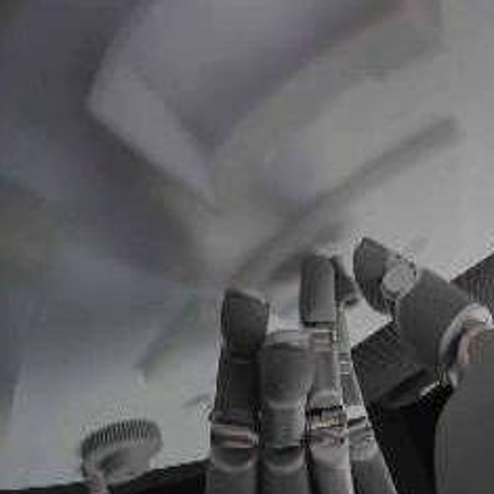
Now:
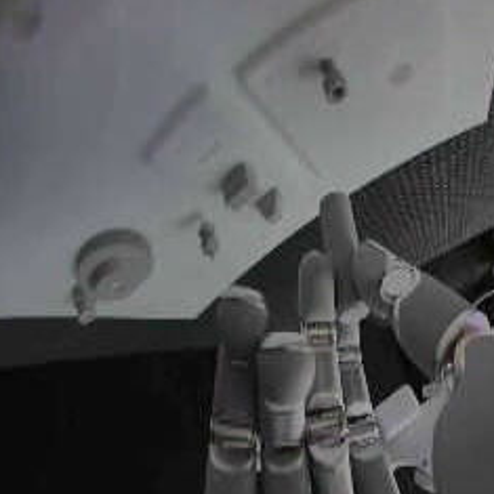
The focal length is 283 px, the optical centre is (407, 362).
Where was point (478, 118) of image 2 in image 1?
[491, 249]
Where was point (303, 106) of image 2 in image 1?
hidden
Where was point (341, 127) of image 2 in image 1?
hidden
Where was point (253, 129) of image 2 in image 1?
hidden
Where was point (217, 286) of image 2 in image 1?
hidden
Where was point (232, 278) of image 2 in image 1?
hidden
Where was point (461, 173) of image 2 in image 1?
[472, 292]
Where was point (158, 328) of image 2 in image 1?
[172, 469]
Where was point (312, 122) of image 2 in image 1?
hidden
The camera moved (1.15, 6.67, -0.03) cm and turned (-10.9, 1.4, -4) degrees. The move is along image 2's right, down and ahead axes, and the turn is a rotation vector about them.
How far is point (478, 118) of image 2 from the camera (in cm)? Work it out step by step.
In image 1: (491, 249)
Lens distortion: too large to triangulate
Depth by eye ~ 23.7 cm
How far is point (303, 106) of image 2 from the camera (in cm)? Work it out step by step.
In image 1: hidden, so can't triangulate
Depth by eye ~ 14.1 cm
